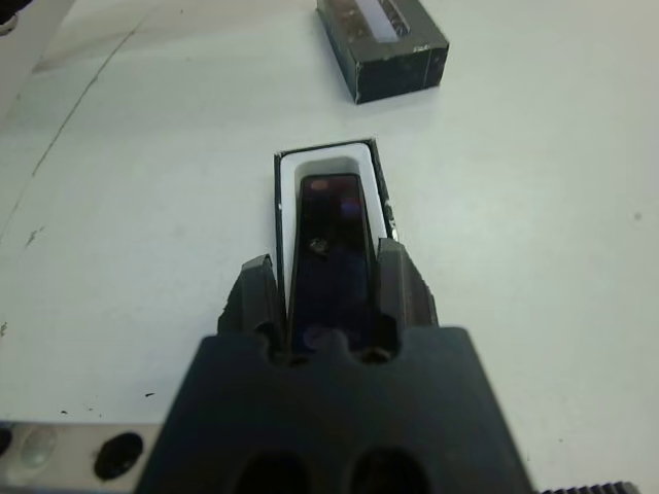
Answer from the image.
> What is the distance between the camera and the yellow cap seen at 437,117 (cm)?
I can't answer that: there isn't a yellow cap in the photo.
